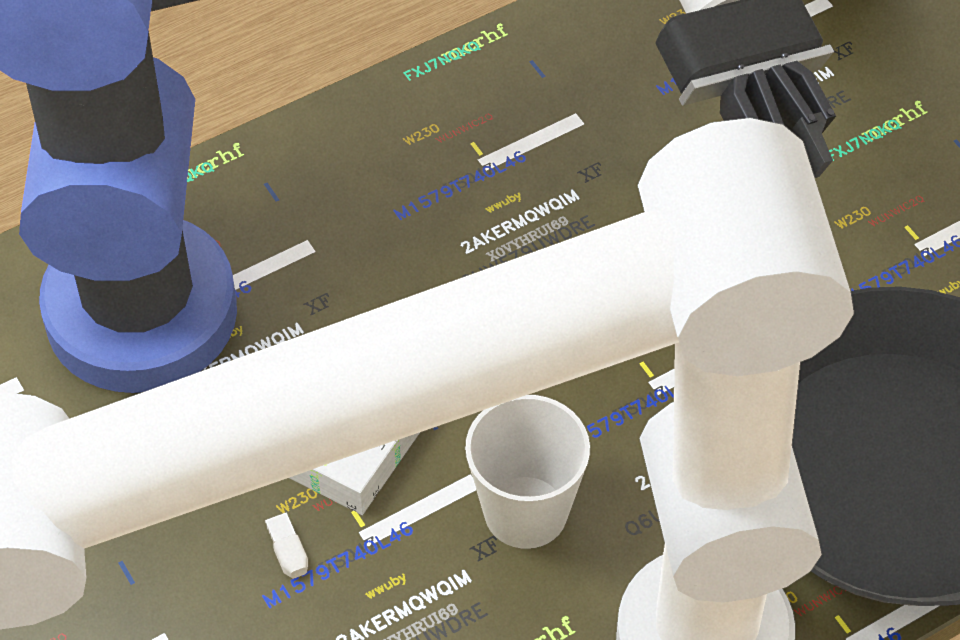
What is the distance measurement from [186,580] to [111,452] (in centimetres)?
36.2

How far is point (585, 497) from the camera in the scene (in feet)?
4.858

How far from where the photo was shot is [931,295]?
151.8 cm

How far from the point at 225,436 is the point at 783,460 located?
0.304 metres

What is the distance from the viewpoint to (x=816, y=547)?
4.051ft

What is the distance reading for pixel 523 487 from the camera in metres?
1.480

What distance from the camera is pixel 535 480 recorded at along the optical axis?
1.483 meters

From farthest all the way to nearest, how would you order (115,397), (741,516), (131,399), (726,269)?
1. (115,397)
2. (741,516)
3. (131,399)
4. (726,269)

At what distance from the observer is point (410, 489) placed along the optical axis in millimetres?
1484

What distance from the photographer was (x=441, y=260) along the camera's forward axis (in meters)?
1.590

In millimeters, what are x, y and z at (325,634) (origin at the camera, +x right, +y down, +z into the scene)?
(-97, 198, 1425)

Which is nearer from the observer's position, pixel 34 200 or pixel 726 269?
pixel 726 269

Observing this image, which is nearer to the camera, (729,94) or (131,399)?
(131,399)

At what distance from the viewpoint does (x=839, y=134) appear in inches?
65.09

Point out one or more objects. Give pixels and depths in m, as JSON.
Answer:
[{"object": "cup", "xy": [527, 465], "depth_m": 1.476}]

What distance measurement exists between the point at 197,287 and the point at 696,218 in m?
0.575

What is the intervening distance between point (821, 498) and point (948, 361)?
141 mm

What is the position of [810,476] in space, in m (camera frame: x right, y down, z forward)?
(0.217, 0.103, 1.485)
